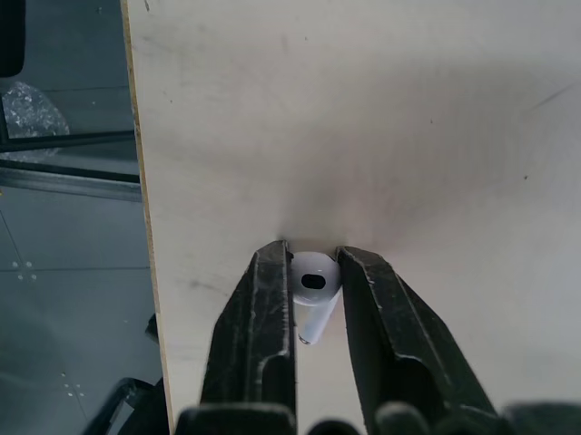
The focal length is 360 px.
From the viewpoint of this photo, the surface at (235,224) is ten centimetres away.
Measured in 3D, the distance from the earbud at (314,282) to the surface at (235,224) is three centimetres.
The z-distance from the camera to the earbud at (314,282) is ten centimetres.
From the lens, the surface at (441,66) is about eight centimetres away.
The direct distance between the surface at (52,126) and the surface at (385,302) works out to ninety-five centimetres.
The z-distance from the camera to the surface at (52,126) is eighty centimetres.
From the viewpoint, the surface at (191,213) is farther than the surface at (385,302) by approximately three centimetres.
